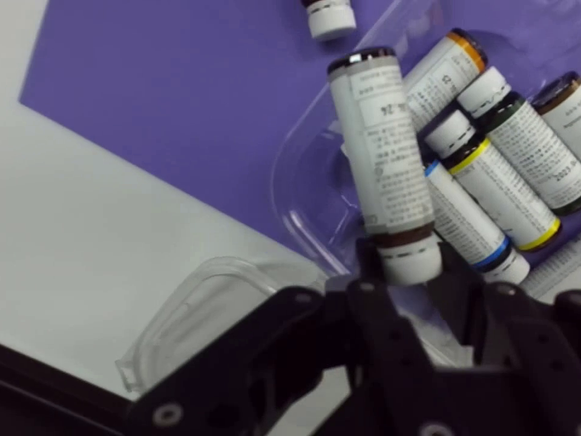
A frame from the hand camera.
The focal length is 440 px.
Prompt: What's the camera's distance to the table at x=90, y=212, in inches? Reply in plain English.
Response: Looking through the camera, the table at x=90, y=212 is about 10.9 in away.

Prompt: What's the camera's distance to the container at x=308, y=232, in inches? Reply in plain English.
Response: Looking through the camera, the container at x=308, y=232 is about 9.9 in away.

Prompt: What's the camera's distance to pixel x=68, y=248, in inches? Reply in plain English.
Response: Looking through the camera, pixel x=68, y=248 is about 11.2 in away.

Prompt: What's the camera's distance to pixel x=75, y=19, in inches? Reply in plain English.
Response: Looking through the camera, pixel x=75, y=19 is about 9.8 in away.

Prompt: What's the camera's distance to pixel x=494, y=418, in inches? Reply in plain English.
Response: Looking through the camera, pixel x=494, y=418 is about 3.1 in away.

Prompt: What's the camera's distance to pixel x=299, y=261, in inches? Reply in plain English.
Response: Looking through the camera, pixel x=299, y=261 is about 10.1 in away.

